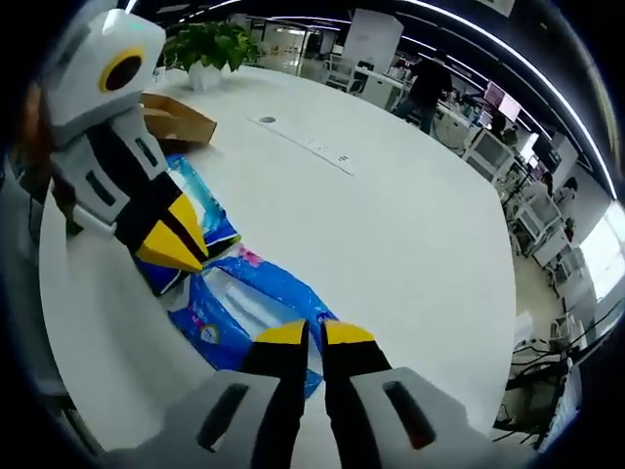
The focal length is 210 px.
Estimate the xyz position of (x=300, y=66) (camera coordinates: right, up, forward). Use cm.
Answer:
(-33.2, 419.6, 403.5)

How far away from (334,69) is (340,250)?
345.9 centimetres

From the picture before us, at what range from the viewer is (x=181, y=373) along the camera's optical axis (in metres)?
0.121

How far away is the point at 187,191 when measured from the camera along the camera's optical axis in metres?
0.206

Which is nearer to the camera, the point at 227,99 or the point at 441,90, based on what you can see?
the point at 227,99

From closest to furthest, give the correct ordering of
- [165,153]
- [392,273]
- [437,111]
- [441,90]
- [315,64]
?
[392,273] → [165,153] → [441,90] → [437,111] → [315,64]

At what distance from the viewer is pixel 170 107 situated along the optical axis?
0.365m

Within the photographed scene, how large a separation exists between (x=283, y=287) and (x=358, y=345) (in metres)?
0.075

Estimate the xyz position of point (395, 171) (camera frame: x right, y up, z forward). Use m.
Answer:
(0.173, 0.125, 0.398)

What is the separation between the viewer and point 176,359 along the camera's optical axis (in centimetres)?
12.9

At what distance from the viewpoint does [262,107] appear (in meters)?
0.482

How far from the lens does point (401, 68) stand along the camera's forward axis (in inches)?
143.98

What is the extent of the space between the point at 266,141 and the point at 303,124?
0.435 ft

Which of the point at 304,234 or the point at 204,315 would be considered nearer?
the point at 204,315

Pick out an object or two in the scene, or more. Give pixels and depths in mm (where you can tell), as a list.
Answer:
- brown cardboard shoe box (178,119): 222 mm
- potted plant (210,44)
- pack (229,303): 127 mm

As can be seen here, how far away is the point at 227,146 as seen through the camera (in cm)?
33.6

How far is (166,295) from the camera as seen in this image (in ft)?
0.532

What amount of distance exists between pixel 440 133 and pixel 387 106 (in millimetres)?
846
